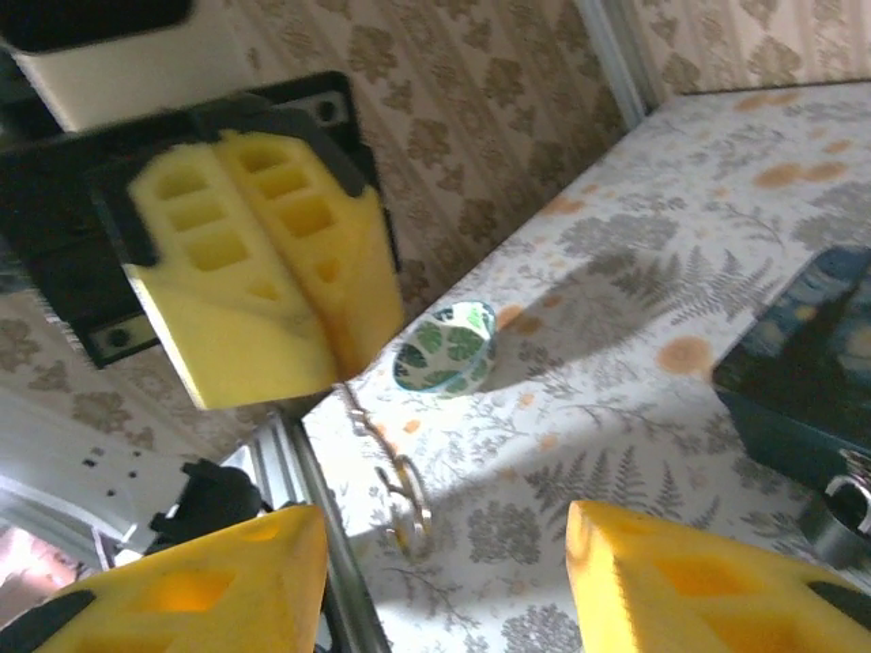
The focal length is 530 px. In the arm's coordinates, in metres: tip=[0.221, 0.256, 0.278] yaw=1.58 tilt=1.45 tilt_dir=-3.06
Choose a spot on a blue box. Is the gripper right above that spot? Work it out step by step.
Blue box: at (803, 339)
Where the gripper would land: below the picture
Error right in the picture ≈ 0.128 m
Error up in the picture ≈ 0.184 m
Picture right, in the arm's axes = (cos(yaw), sin(yaw)) = (cos(1.58), sin(1.58)) = (-0.009, 1.000)
Picture up, in the arm's axes = (-sin(yaw), cos(yaw)) = (-1.000, -0.009)
Move = error right × picture right + error up × picture up = 0.128 × (-0.009, 1.000) + 0.184 × (-1.000, -0.009) = (-0.185, 0.126) m
Goal = tip + move = (0.221, 0.256) + (-0.185, 0.126) = (0.036, 0.382) m
Distance to move = √((-0.185)² + 0.126²) = 0.224 m
Lined up (within 0.02 m)? 0.224 ≥ 0.02, so no
